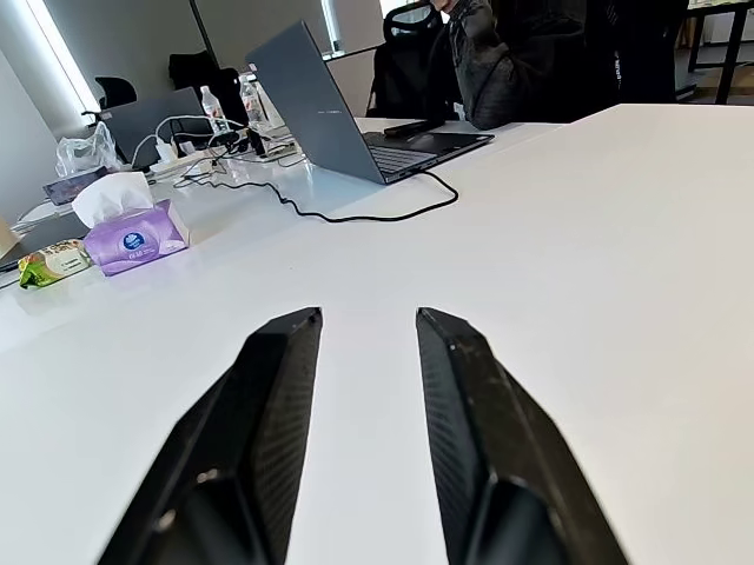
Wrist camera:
<question>Grasp planning: width of the tissue pack at column 137, row 238, in centimeters? Tell me briefly.</question>
<answer>The real width of the tissue pack at column 137, row 238 is roughly 7.7 centimetres.</answer>
<question>How far from the camera would you say the tissue pack at column 137, row 238 is, in centimeters? Tell me briefly.</question>
<answer>Looking through the camera, the tissue pack at column 137, row 238 is about 54.3 centimetres away.</answer>
